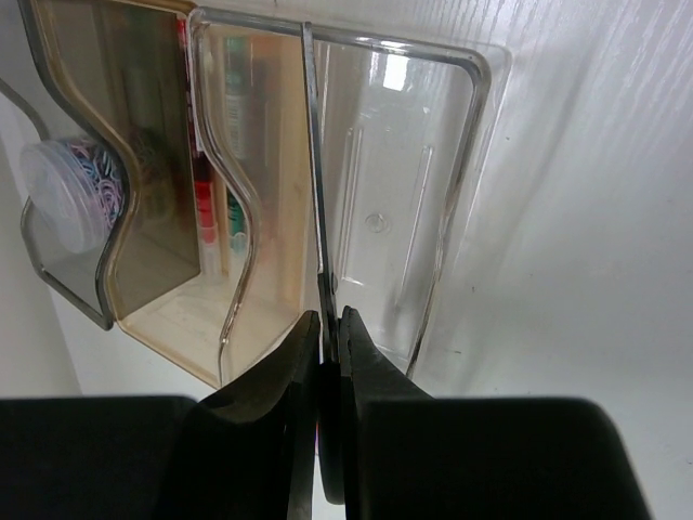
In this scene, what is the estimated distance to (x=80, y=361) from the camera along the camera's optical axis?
48.5cm

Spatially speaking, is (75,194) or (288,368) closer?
(288,368)

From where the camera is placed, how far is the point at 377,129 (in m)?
0.171

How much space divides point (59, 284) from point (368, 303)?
0.179m

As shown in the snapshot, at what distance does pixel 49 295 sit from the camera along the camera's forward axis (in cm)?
46.6

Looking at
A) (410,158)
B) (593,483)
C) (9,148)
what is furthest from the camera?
(9,148)

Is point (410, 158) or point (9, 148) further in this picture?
point (9, 148)

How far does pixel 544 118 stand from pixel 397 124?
0.173 feet

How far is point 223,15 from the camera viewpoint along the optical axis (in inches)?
6.90

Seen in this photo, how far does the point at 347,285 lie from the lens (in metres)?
0.217

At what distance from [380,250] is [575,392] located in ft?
0.337

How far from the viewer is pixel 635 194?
0.137 m

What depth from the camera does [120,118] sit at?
20.9 cm

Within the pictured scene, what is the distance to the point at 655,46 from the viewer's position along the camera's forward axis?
4.68 inches

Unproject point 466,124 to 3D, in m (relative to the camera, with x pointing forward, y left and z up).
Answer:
(0.154, -0.042, 0.050)

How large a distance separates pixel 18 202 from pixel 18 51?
23.3 cm

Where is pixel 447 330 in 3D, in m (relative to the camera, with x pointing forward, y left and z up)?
(0.198, -0.046, -0.031)

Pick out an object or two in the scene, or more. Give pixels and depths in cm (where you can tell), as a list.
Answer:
- organiser [472,163]: 15.9 cm
- scissors [316,163]
- small round roll [65,190]: 21.1 cm
